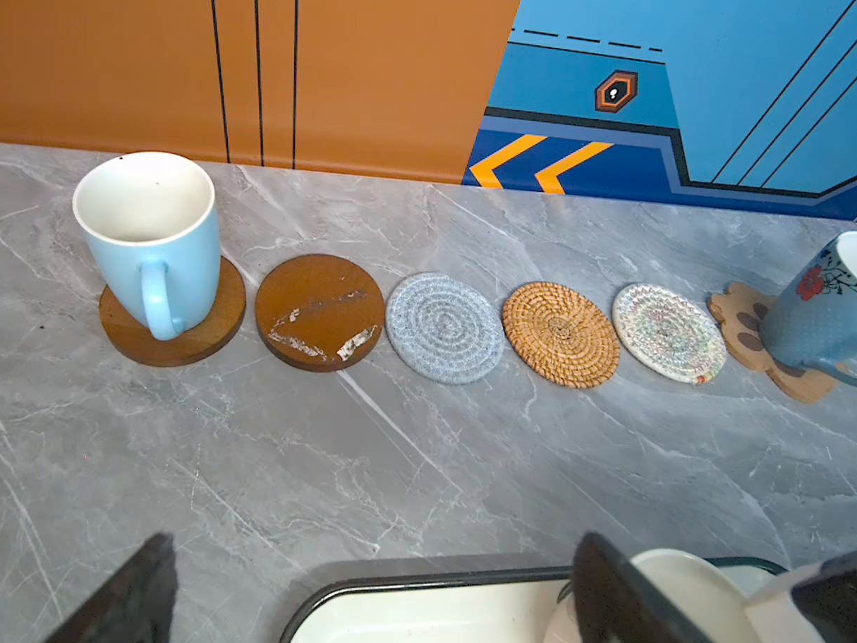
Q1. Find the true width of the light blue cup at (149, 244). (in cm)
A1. The light blue cup at (149, 244) is approximately 7.6 cm in width.

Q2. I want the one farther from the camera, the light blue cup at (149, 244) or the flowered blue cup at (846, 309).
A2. Measured from the camera, the farther of the light blue cup at (149, 244) and the flowered blue cup at (846, 309) is the flowered blue cup.

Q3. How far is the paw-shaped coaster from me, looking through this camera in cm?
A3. From where the picture was taken, the paw-shaped coaster is about 46.6 cm away.

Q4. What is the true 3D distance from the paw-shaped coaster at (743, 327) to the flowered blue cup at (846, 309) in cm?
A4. The Euclidean distance from the paw-shaped coaster to the flowered blue cup at (846, 309) measures 9.0 cm.

